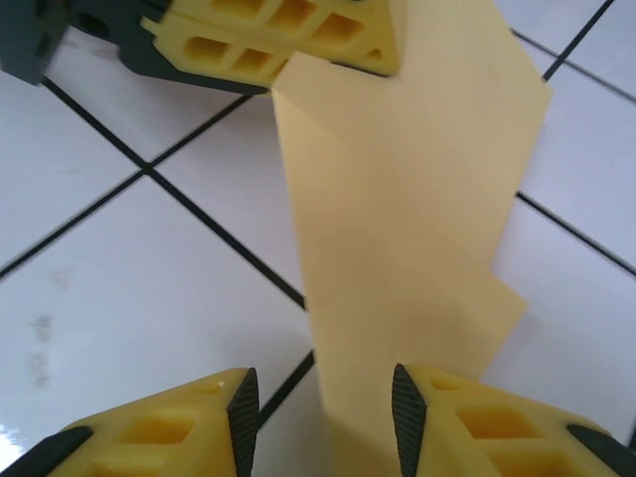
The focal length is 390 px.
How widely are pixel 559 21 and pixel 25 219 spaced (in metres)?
0.294

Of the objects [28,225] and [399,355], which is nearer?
[399,355]

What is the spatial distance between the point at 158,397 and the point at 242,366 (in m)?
0.056

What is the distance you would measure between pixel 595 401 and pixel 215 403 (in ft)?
0.439

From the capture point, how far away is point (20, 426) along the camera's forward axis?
4.56 inches

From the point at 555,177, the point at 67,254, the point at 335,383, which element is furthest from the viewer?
the point at 555,177

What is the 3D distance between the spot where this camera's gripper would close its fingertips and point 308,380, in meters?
0.039

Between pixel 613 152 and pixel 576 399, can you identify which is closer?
pixel 576 399

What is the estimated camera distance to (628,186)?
0.179 meters

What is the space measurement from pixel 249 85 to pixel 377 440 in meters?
0.112

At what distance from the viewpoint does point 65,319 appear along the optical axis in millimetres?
131

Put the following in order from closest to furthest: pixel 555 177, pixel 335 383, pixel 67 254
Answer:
1. pixel 335 383
2. pixel 67 254
3. pixel 555 177

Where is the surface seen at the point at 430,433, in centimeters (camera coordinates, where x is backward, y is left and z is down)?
(-6.5, -1.9, 3.2)

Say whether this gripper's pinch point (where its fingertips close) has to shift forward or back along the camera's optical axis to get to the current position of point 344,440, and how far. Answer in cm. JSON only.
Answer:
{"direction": "forward", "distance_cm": 3.0}

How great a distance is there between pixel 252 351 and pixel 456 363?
0.225 ft

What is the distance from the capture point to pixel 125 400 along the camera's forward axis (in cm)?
12.2

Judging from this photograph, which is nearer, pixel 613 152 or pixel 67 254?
pixel 67 254

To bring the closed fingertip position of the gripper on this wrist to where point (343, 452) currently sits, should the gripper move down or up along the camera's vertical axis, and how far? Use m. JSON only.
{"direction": "down", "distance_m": 0.032}

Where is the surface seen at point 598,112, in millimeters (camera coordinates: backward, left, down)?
(-199, -144, -67)

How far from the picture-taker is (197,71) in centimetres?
9.6

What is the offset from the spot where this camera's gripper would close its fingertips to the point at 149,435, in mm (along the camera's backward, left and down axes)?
(22, 33, 1)

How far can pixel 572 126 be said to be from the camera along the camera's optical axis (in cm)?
19.3

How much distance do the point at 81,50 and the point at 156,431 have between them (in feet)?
0.622

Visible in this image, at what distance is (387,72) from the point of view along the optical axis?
10.5 centimetres

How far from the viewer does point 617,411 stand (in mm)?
134

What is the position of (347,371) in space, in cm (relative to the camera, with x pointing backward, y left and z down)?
(-11.9, -0.9, 3.9)

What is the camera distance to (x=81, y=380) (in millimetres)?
123
